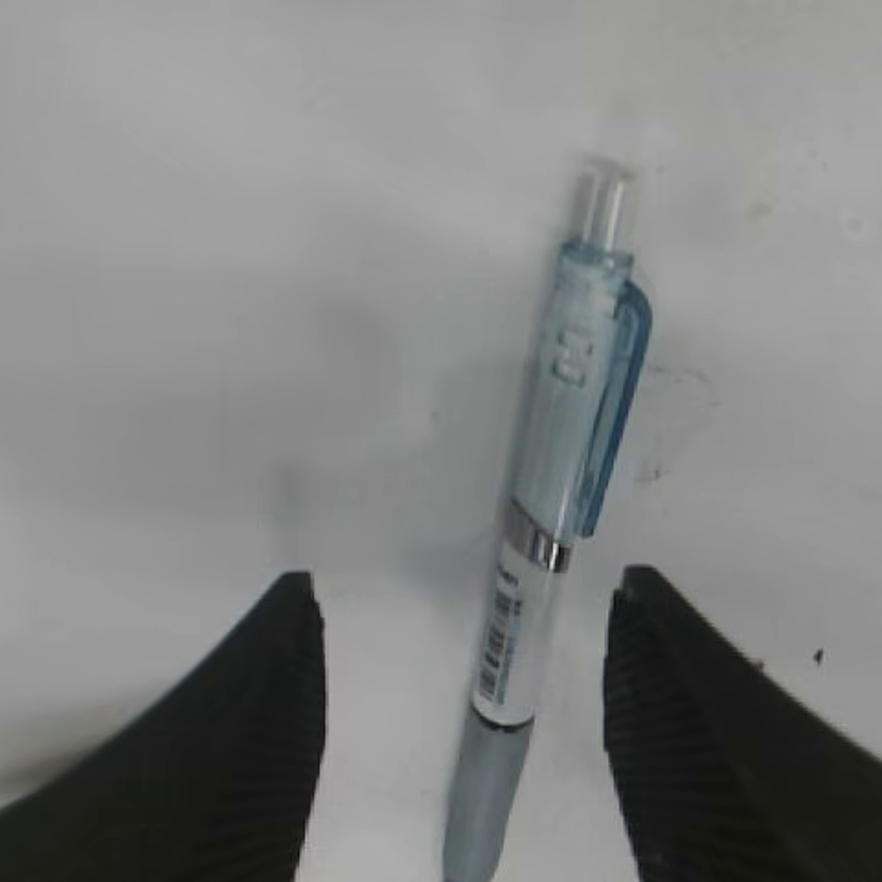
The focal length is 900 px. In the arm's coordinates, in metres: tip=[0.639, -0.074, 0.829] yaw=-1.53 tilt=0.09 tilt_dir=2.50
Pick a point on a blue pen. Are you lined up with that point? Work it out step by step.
Blue pen: at (541, 554)
Spot straight below the gripper: (467, 461)
Offset right in the image ≈ 0.013 m
Offset up in the image ≈ -0.011 m
Image right, in the arm's axes = (cos(yaw), sin(yaw)) = (cos(-1.53), sin(-1.53)) = (0.041, -0.999)
Image up, in the arm's axes = (-sin(yaw), cos(yaw)) = (0.999, 0.041)
Move = offset right × image right + offset up × image up = 0.013 × (0.041, -0.999) + (-0.011) × (0.999, 0.041) = (-0.010, -0.013) m
Goal = tip + move = (0.639, -0.074) + (-0.010, -0.013) = (0.629, -0.087) m
Length of the move = √((-0.010)² + (-0.013)²) = 0.016 m
Lined up (within 0.02 m)? 0.016 < 0.02, so yes
